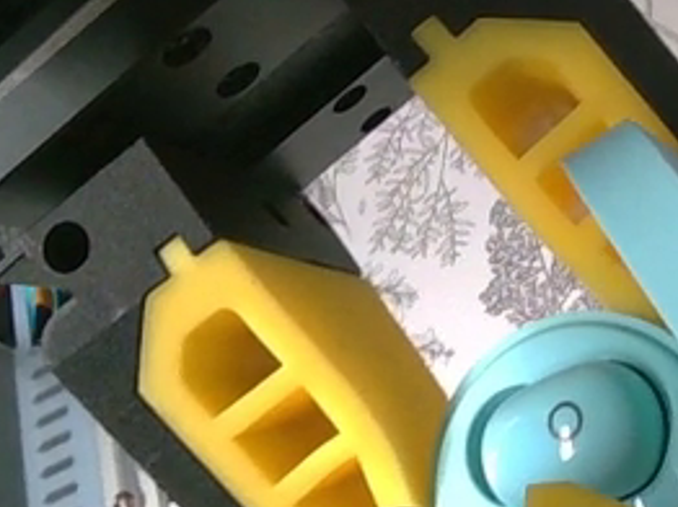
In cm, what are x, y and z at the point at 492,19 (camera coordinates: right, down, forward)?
(1.7, -2.6, 11.1)

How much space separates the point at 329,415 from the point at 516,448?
2.3 centimetres

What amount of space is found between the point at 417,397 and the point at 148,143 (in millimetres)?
47

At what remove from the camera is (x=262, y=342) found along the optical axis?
0.432 feet

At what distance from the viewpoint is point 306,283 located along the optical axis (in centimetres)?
13.2

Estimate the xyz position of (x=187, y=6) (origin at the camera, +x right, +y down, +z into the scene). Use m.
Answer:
(-0.017, -0.029, 0.117)

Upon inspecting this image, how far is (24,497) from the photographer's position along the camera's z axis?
0.45 meters

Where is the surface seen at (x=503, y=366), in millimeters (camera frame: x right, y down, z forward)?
(19, 13, 119)

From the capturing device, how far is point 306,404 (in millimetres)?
127

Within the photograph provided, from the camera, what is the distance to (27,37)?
4.82 inches

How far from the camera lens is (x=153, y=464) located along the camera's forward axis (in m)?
0.12

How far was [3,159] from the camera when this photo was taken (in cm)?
12.2

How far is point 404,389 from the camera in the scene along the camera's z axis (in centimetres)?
13.1

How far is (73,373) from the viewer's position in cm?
12.3
